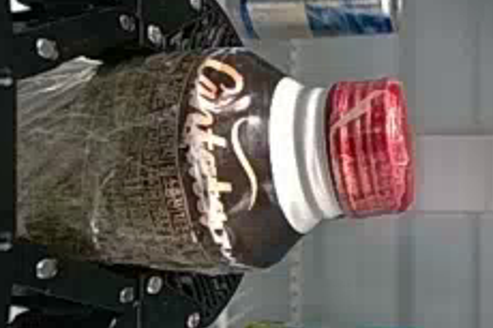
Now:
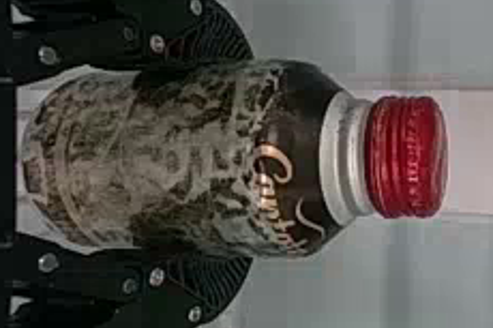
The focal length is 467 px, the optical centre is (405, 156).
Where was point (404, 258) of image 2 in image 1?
[409, 241]
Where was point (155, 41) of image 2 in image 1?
moved
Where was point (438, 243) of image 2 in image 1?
[431, 231]
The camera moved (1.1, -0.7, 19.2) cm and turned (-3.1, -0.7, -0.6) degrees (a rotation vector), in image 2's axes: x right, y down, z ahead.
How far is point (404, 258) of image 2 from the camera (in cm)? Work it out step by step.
In image 1: (409, 241)
Lens distortion: small
With the camera's turn undone = (409, 241) rotated by (3.1, 0.7, 0.6) degrees = (414, 215)
Disparity in y = 215 - 258 = -43 px
Pixels from centre = 215 - 156 = 59 px
Depth = (focal length * move down - pixels from centre * move ahead) / disparity = (467 * (-0.7) - 59 * 19.2) / (-43) = (-326.9 - 1132.8) / (-43) = -1459.7 / (-43) = 33.9 cm
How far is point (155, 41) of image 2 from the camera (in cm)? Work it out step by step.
In image 1: it moved, so can't triangulate
Depth ≈ 12.7 cm
